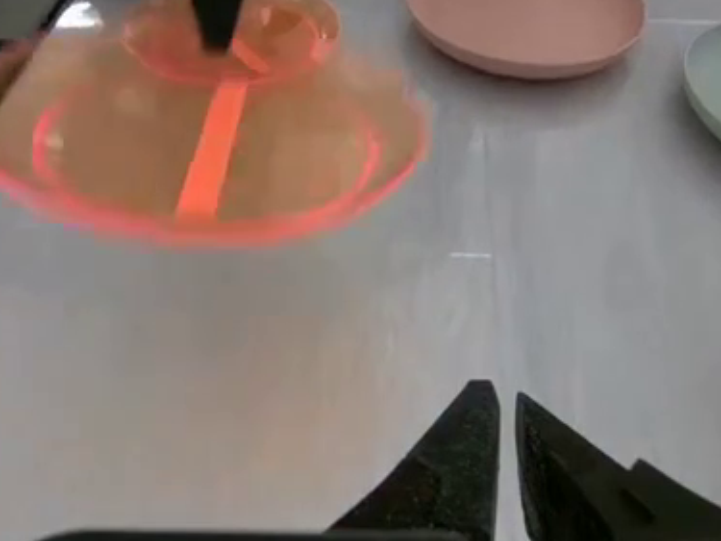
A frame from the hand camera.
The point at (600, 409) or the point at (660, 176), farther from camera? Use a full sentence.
Checking the point at (600, 409) against the point at (660, 176), the farther from the camera turns out to be the point at (660, 176).
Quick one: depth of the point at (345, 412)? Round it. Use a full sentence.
The point at (345, 412) appears at a camera distance of 0.30m.
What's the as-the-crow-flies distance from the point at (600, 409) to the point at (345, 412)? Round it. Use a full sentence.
The segment joining the point at (600, 409) and the point at (345, 412) has a length of 0.12m.
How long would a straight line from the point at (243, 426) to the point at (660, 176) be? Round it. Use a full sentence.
The straight-line distance between the point at (243, 426) and the point at (660, 176) is 0.30m.
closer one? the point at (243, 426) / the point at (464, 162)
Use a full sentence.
The point at (243, 426) and the point at (464, 162) differ in depth, and the closer of them is the point at (243, 426).
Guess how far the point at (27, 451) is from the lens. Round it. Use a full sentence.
From the viewpoint of this photo, the point at (27, 451) is 0.30m away.
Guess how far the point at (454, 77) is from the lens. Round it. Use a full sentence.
The point at (454, 77) lies at roughly 0.47m from the camera.
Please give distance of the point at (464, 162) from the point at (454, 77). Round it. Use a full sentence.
In the real scene, the point at (464, 162) and the point at (454, 77) are separated by 0.10m, point to point.
